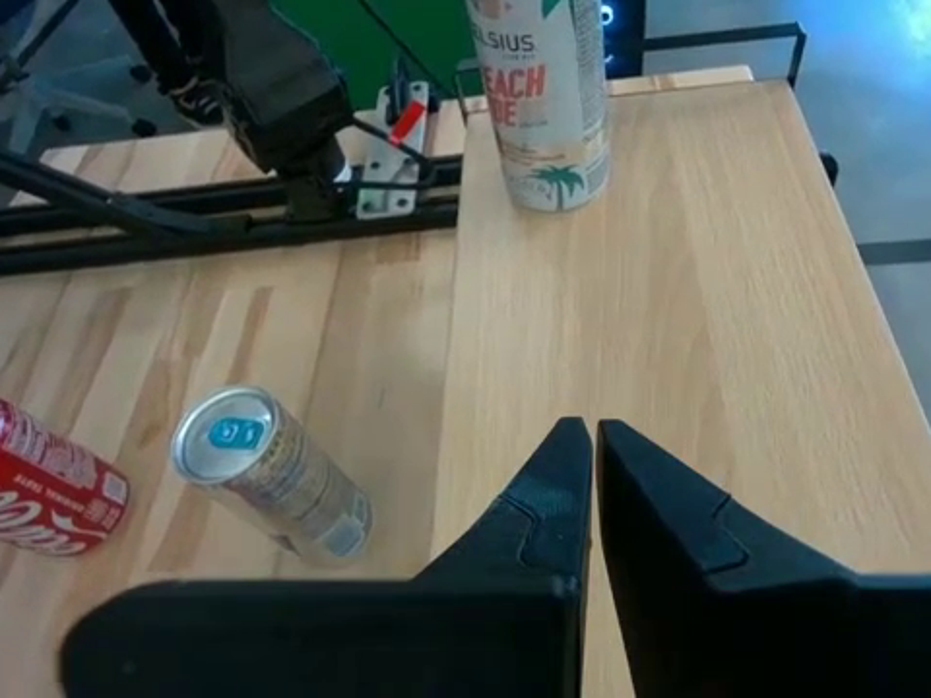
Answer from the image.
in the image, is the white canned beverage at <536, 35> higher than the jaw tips Yes.
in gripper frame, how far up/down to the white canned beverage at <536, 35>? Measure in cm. 8.2 centimetres up.
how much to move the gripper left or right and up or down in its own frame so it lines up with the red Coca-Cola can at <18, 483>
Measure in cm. 30.4 centimetres left, then 14.0 centimetres down.
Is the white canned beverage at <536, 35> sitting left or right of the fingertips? Left.
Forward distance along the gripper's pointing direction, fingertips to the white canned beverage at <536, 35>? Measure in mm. About 184 millimetres.
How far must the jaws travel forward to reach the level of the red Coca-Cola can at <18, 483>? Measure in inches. About 8.0 inches.
